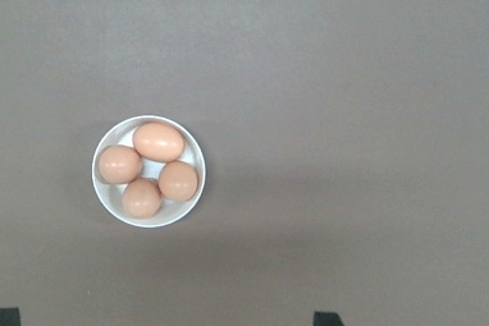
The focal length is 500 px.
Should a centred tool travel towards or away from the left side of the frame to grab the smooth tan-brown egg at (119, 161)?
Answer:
towards
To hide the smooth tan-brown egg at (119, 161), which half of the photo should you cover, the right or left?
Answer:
left
